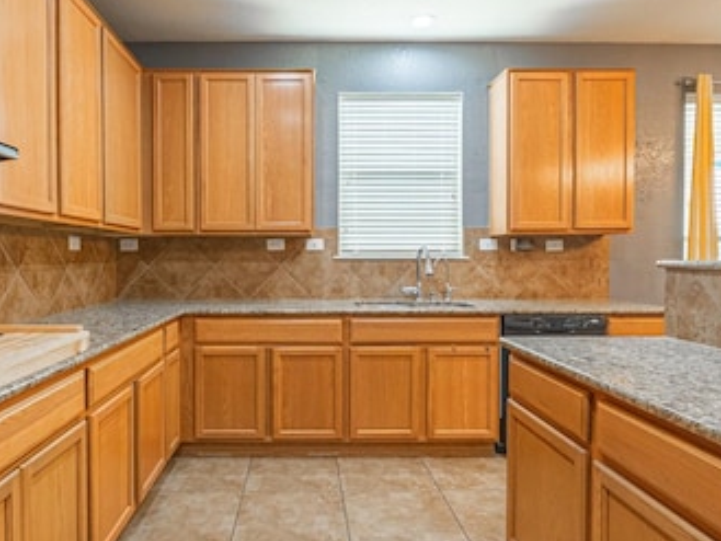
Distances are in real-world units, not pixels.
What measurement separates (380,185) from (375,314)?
44.7 inches

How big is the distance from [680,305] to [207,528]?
2098 mm

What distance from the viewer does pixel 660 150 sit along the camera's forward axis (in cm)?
387

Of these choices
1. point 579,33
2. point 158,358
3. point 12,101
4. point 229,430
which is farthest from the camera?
point 579,33

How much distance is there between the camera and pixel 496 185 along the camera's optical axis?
3565mm

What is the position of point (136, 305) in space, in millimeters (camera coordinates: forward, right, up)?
(2997, -1419, -213)

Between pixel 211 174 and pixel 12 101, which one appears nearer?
pixel 12 101

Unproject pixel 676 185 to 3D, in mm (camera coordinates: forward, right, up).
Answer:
(3905, 2265, 640)

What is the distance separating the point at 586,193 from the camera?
3408mm

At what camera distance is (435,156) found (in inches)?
146

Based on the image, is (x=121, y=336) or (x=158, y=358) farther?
(x=158, y=358)

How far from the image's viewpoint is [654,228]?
12.8 ft

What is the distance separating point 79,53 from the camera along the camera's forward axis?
2.15 m

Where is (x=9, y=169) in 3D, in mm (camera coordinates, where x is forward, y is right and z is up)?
(1606, -1230, 354)

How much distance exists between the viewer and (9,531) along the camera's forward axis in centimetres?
118

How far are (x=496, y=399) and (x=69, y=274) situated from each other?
2578 mm

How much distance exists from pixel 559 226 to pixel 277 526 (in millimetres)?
2474

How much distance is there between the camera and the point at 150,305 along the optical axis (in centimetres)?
301

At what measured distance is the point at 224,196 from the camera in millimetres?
3137

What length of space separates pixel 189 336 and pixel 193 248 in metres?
0.81

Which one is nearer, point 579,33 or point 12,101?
point 12,101

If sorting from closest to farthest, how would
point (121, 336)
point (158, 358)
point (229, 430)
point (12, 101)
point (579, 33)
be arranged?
point (12, 101) → point (121, 336) → point (158, 358) → point (229, 430) → point (579, 33)

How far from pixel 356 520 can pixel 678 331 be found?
1525 millimetres
